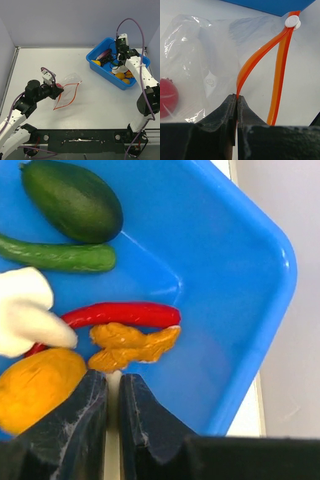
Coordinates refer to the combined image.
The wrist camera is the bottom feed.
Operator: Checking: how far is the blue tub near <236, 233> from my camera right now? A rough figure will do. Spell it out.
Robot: three hundred twenty-five millimetres
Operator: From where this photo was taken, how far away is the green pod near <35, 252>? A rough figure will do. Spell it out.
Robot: three hundred ten millimetres
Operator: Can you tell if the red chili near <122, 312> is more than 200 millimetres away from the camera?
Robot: yes
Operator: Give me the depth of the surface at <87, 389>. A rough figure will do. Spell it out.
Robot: one hundred thirteen millimetres
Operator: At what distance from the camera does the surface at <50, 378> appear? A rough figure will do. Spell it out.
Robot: two hundred eighty-seven millimetres
